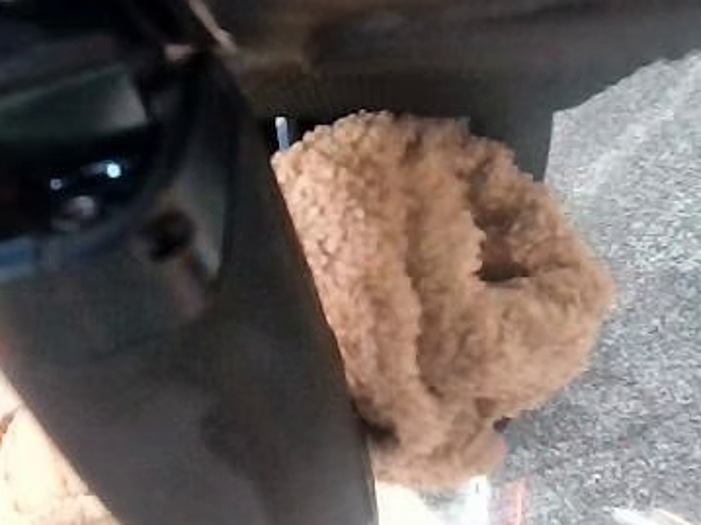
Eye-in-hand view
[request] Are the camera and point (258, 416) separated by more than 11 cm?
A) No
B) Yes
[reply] A
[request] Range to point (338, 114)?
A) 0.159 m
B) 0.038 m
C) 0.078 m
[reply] C
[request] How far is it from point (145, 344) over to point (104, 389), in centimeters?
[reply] 0.8 cm
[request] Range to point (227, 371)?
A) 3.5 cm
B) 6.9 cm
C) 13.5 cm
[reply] B
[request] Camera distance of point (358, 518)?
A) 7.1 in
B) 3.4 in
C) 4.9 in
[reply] B
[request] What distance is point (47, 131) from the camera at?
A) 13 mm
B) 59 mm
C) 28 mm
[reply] B
